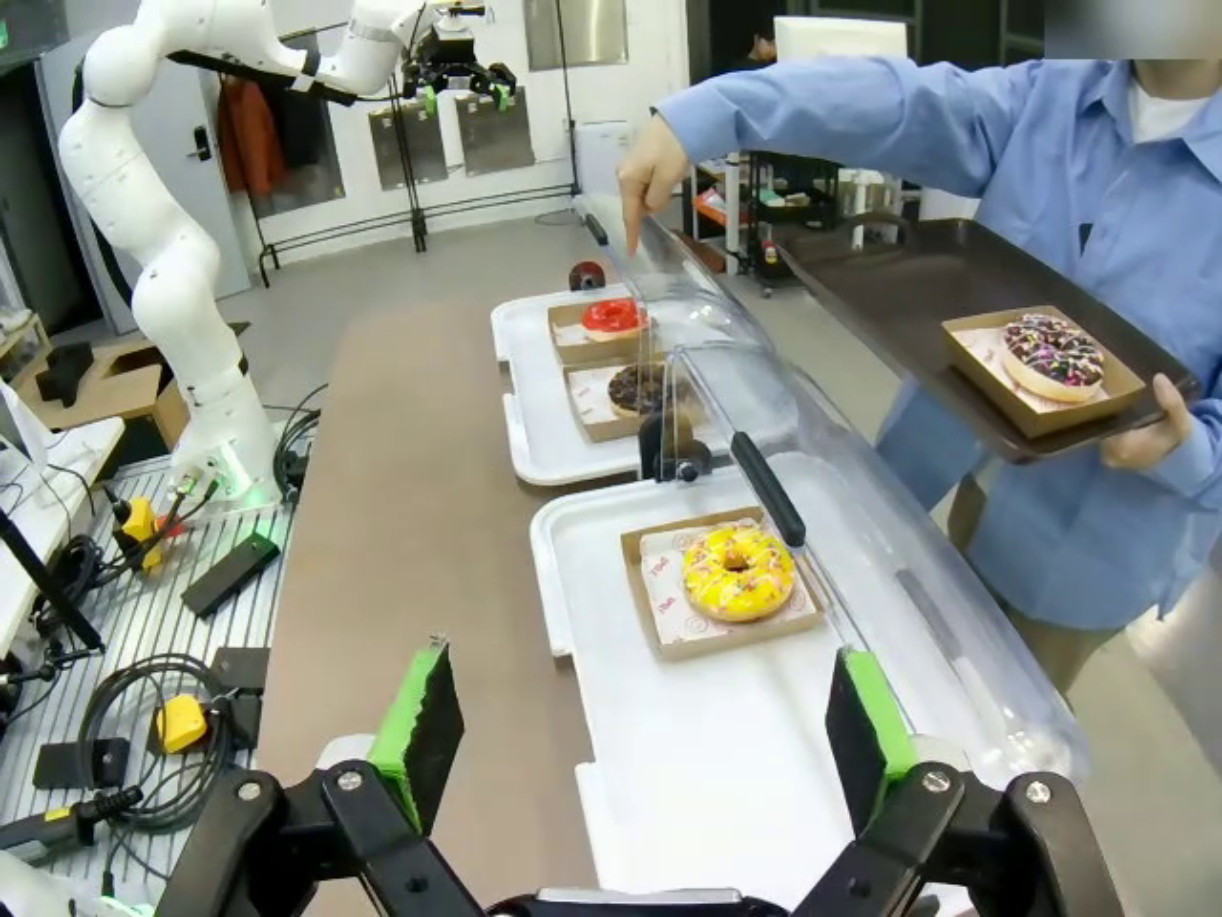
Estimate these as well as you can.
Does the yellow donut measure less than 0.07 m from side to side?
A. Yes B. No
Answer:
B
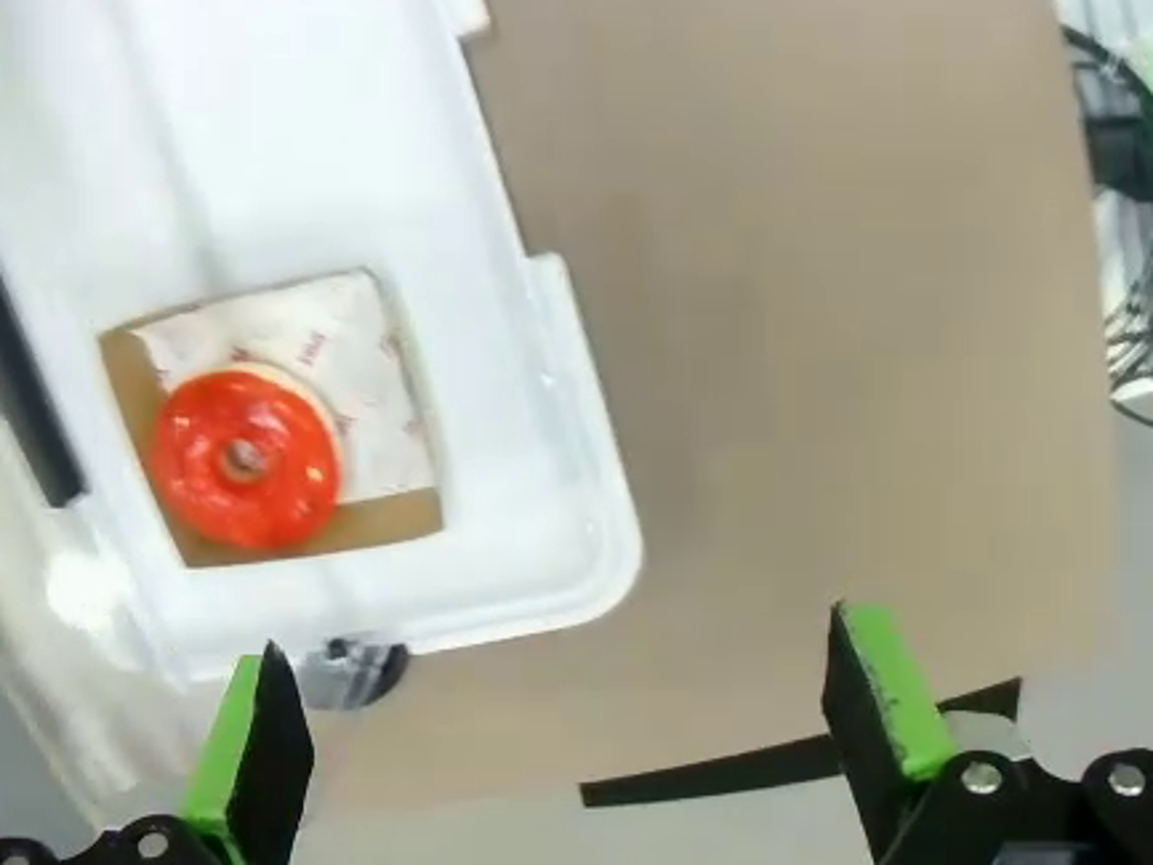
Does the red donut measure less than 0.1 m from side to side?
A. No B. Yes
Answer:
B
